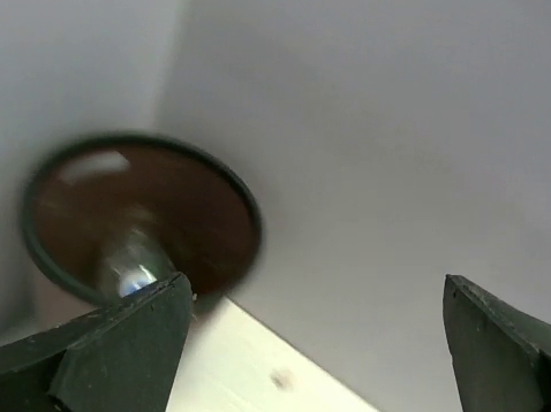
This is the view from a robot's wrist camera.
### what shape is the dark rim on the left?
It's a rounded oval ring.

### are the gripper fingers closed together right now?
no, they're wide apart

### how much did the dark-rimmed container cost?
can't tell from a photo

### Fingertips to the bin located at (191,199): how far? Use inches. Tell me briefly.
The gap from the gripper tips to the bin located at (191,199) is around 13.0 inches.

